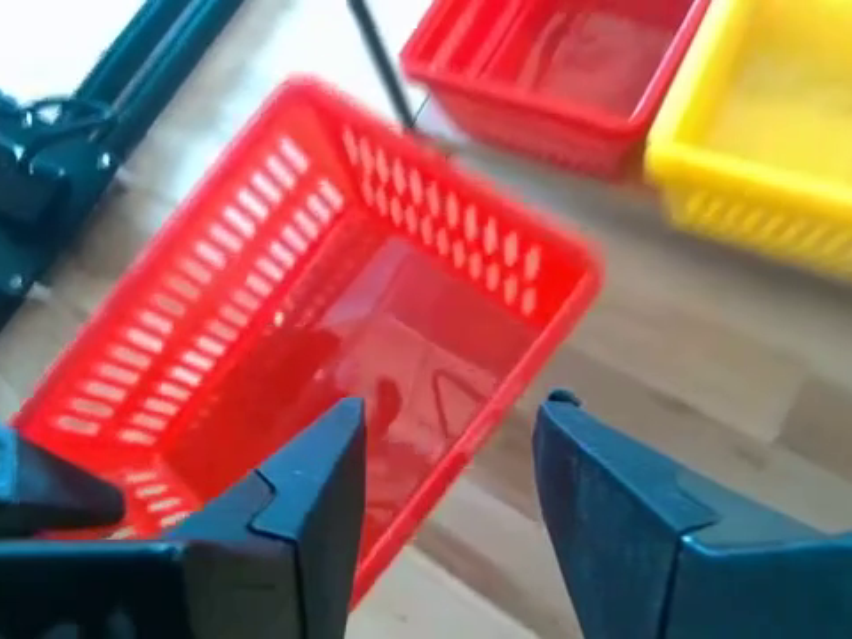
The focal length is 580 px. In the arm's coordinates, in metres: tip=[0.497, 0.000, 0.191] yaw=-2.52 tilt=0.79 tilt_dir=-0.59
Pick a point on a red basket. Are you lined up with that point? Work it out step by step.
Red basket: pixel (549, 71)
Spot straight below the gripper: (556, 496)
Error right in the image ≈ 0.022 m
Error up in the image ≈ 0.249 m
Image right, in the arm's axes = (cos(yaw), sin(yaw)) = (cos(-2.52), sin(-2.52)) = (-0.813, -0.582)
Image up, in the arm's axes = (-sin(yaw), cos(yaw)) = (0.582, -0.813)
Move = error right * image right + error up * image up = 0.022 * (-0.813, -0.582) + 0.249 * (0.582, -0.813) = (0.127, -0.215) m
Target = tip + move = (0.497, 0.000) + (0.127, -0.215) = (0.624, -0.215) m
Length of the move = sqrt(0.127^2 + (-0.215)^2) = 0.250 m
Lined up (within 0.02 m)? 0.250 >= 0.02, so no
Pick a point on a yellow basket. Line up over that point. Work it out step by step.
Yellow basket: pixel (801, 153)
Spot straight below the gripper: (556, 496)
Error right in the image ≈ 0.134 m
Error up in the image ≈ 0.155 m
Image right, in the arm's axes = (cos(yaw), sin(yaw)) = (cos(-2.52), sin(-2.52)) = (-0.813, -0.582)
Image up, in the arm's axes = (-sin(yaw), cos(yaw)) = (0.582, -0.813)
Move = error right * image right + error up * image up = 0.134 * (-0.813, -0.582) + 0.155 * (0.582, -0.813) = (-0.019, -0.204) m
Target = tip + move = (0.497, 0.000) + (-0.019, -0.204) = (0.478, -0.204) m
Length of the move = sqrt((-0.019)^2 + (-0.204)^2) = 0.205 m
Lined up to begin with (within 0.02 m)? 0.205 >= 0.02, so no
